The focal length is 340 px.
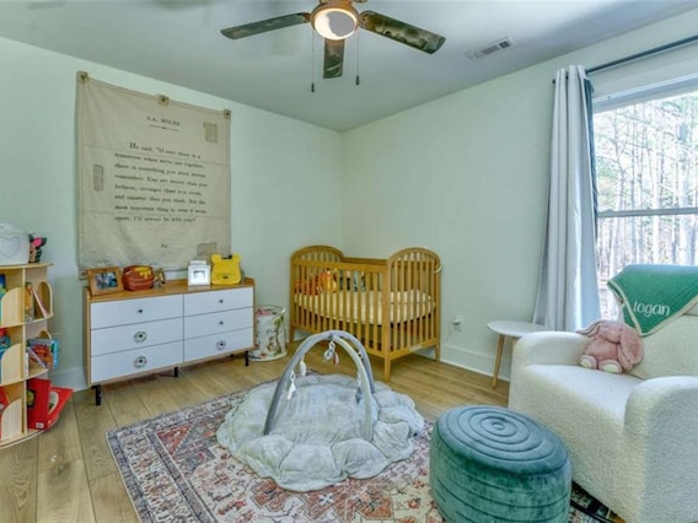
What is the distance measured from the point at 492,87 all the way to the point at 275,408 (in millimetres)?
2733

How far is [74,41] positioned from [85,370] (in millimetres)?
2169

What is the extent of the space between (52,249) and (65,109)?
3.16 feet

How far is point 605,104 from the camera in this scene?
217 cm

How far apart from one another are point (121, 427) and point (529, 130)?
3240 mm

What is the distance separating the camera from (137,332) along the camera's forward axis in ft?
7.50

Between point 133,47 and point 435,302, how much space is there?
9.44 ft

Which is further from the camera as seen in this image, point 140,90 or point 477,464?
point 140,90

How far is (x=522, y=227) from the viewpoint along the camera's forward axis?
2530mm

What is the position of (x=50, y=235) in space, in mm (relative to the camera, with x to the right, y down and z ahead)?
(-2019, -179, 2321)

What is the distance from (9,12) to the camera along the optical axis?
1.89 m

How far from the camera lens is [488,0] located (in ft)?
5.76

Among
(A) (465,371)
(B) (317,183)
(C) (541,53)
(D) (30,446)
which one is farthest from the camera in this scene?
(B) (317,183)

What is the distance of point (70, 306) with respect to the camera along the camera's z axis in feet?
7.88

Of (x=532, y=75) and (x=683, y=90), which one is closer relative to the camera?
(x=683, y=90)

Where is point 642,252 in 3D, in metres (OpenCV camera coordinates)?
(1.78, -0.06, 2.07)

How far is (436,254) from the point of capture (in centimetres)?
303

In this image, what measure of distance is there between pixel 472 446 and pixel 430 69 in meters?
2.43

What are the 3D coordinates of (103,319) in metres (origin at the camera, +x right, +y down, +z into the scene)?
(-1.55, 0.37, 2.16)

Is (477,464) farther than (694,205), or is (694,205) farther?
(694,205)

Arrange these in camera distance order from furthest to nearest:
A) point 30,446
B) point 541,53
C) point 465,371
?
point 465,371 → point 541,53 → point 30,446

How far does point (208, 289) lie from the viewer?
260cm

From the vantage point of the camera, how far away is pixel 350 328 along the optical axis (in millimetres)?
2799
